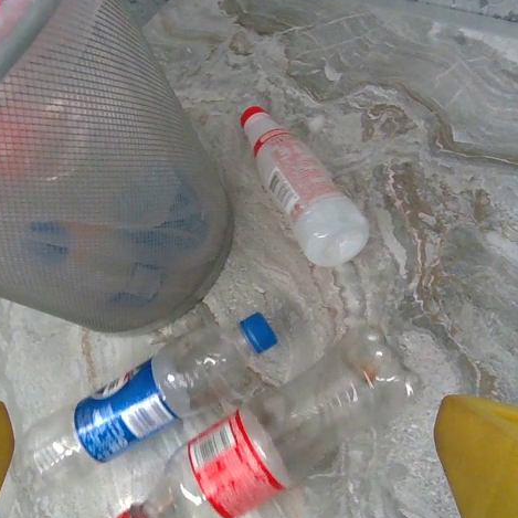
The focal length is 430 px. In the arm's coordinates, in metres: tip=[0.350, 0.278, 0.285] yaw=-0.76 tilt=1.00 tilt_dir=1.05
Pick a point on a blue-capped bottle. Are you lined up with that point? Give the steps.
Blue-capped bottle: pixel (200, 369)
Spot straight below the gripper: (352, 475)
Error right in the image ≈ -0.105 m
Error up in the image ≈ 0.081 m
Image right, in the arm's axes = (cos(yaw), sin(yaw)) = (cos(-0.76), sin(-0.76)) = (0.725, -0.689)
Image up, in the arm's axes = (-sin(yaw), cos(yaw)) = (0.689, 0.725)
Move = error right × image right + error up × image up = -0.105 × (0.725, -0.689) + 0.081 × (0.689, 0.725) = (-0.020, 0.131) m
New position = tip + move = (0.350, 0.278) + (-0.020, 0.131) = (0.330, 0.409) m
Distance to move = √((-0.020)² + 0.131²) = 0.133 m
Lined up (within 0.02 m)? 0.133 ≥ 0.02, so no
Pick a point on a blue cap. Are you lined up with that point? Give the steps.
Blue cap: pixel (256, 328)
Spot straight below the gripper: (352, 475)
Error right in the image ≈ -0.053 m
Error up in the image ≈ 0.105 m
Image right, in the arm's axes = (cos(yaw), sin(yaw)) = (cos(-0.76), sin(-0.76)) = (0.725, -0.689)
Image up, in the arm's axes = (-sin(yaw), cos(yaw)) = (0.689, 0.725)
Move = error right × image right + error up × image up = -0.053 × (0.725, -0.689) + 0.105 × (0.689, 0.725) = (0.034, 0.113) m
New position = tip + move = (0.350, 0.278) + (0.034, 0.113) = (0.384, 0.391) m
Distance to move = √(0.034² + 0.113²) = 0.118 m
Lined up (within 0.02 m)? 0.118 ≥ 0.02, so no
